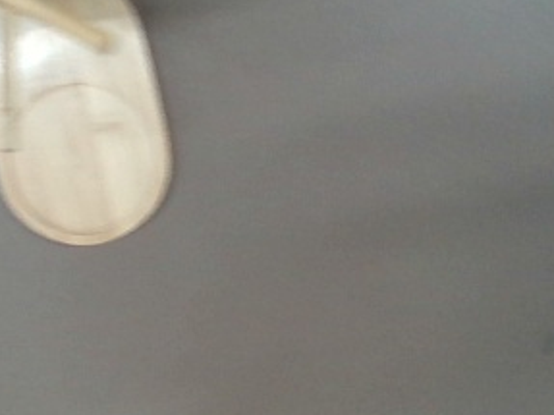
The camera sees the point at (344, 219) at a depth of 624 millimetres.
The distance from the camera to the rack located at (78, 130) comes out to 578 millimetres.
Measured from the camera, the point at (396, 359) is 651 millimetres away.
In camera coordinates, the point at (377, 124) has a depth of 614 millimetres.
